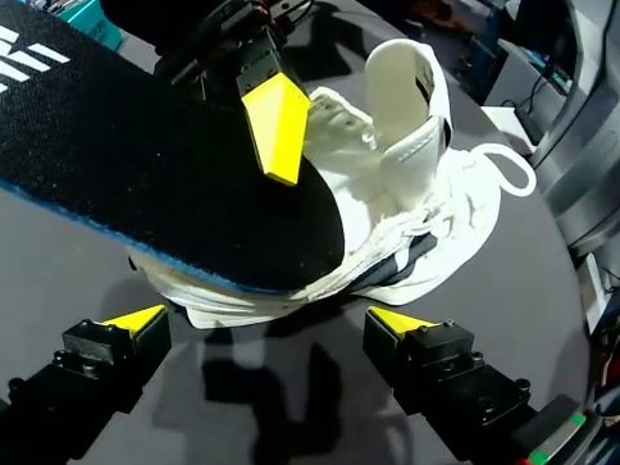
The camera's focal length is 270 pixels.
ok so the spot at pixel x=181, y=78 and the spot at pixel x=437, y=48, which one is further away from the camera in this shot spot at pixel x=437, y=48
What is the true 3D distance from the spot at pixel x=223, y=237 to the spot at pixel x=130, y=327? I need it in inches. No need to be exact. 2
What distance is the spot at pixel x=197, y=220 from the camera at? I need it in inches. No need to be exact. 3
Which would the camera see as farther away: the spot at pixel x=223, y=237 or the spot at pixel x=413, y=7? spot at pixel x=413, y=7
